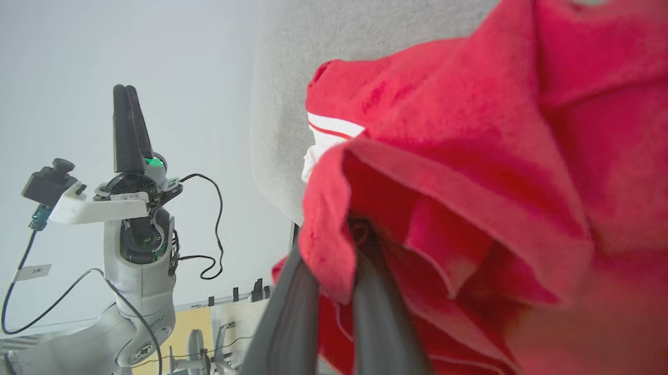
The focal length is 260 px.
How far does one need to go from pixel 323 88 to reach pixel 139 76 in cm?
72.6

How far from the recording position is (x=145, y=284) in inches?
11.81

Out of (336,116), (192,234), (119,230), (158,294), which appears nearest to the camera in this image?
(336,116)

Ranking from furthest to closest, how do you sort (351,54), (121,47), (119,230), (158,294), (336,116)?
(121,47), (158,294), (119,230), (351,54), (336,116)

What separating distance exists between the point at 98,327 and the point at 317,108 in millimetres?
398

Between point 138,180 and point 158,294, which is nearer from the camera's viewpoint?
point 138,180

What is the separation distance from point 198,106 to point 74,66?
30.6 cm

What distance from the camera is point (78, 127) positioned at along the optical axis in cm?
65.1

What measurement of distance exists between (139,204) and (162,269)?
0.346 ft

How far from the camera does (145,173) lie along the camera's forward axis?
0.860 feet

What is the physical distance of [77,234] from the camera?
0.71 m

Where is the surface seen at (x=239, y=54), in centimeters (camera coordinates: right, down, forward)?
(-26.3, -37.1, 71.4)

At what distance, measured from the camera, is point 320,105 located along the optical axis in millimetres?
211

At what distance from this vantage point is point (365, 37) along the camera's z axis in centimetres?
21.4

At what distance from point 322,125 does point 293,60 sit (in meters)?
0.18

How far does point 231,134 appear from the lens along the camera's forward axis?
2.532 ft

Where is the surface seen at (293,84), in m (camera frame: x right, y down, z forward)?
(-0.053, -0.135, 0.341)

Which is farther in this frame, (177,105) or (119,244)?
(177,105)

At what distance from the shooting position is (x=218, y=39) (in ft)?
2.28

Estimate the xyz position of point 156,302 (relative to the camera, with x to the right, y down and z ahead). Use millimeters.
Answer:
(-225, 151, 319)

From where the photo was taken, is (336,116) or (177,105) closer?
(336,116)

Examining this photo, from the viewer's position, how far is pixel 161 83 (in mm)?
687

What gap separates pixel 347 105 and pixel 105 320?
1.352 ft
